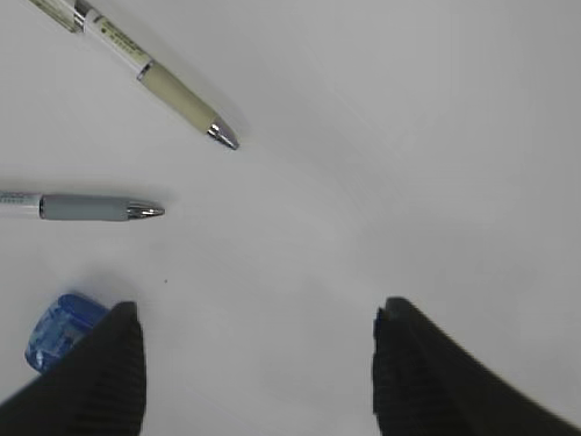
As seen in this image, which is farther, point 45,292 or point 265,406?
point 265,406

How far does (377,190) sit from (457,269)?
5.9cm

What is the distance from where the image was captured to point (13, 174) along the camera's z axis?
26.4cm

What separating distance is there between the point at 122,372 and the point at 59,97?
0.196 m

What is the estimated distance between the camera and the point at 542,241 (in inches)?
11.64

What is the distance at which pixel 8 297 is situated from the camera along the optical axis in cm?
27.7

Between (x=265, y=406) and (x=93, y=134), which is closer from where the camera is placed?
(x=93, y=134)

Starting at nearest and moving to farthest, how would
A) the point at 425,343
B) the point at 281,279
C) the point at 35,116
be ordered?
the point at 425,343 < the point at 35,116 < the point at 281,279

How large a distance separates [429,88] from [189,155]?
0.118m

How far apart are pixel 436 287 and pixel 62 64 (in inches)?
8.32

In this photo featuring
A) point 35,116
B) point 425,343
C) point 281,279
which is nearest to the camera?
point 425,343

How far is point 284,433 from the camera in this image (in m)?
0.307

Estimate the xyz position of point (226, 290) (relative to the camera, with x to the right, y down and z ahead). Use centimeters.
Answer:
(-3.2, 3.6, 28.6)

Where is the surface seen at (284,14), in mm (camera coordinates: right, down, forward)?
(-3, -94, 261)

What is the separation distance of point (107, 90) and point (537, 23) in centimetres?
20.3

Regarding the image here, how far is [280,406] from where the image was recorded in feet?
0.994

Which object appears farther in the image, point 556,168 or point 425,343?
point 556,168

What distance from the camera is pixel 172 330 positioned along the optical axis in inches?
11.37

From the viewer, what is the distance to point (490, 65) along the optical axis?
0.274 metres

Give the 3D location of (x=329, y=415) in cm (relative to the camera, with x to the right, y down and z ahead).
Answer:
(2.0, 10.4, 30.7)

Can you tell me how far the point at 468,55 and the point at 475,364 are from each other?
212mm

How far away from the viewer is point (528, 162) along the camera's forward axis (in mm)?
286

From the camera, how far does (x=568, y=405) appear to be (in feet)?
1.043
